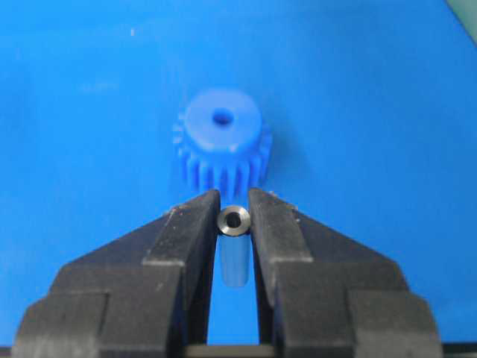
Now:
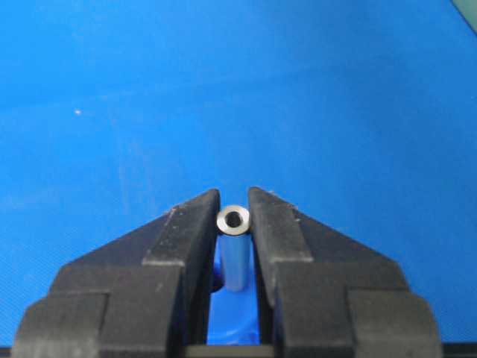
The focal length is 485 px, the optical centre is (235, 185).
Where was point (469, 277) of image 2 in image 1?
[412, 153]
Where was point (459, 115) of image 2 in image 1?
[418, 49]
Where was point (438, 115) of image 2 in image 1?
[402, 48]
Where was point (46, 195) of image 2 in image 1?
[109, 86]
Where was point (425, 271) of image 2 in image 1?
[380, 147]
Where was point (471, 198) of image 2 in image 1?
[420, 103]
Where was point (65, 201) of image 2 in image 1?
[122, 90]
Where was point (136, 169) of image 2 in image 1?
[173, 73]
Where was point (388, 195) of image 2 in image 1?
[358, 98]
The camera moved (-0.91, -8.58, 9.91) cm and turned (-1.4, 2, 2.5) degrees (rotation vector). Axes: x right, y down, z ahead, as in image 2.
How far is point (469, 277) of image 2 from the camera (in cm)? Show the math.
Match in image 1: (412, 153)
Lens distortion: small
With the camera's turn undone = (412, 153) rotated by (1.4, -2, -2.5) degrees = (392, 134)
Disparity in y = 134 - 277 = -143 px
Pixels from centre = 134 - 185 = -51 px
Depth = (focal length * move down - pixels from centre * move ahead) / disparity = (485 * (-8.58) - (-51) * 9.91) / (-143) = (-4161.3 - (-505.41)) / (-143) = -3655.89 / (-143) = 25.6 cm
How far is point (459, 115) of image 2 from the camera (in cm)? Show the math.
Match in image 1: (418, 49)
Lens distortion: small
With the camera's turn undone = (418, 49) rotated by (1.4, -2, -2.5) degrees = (394, 30)
Disparity in y = 30 - 115 = -85 px
Pixels from centre = 30 - 185 = -155 px
Depth = (focal length * move down - pixels from centre * move ahead) / disparity = (485 * (-8.58) - (-155) * 9.91) / (-85) = (-4161.3 - (-1536.05)) / (-85) = -2625.25 / (-85) = 30.9 cm
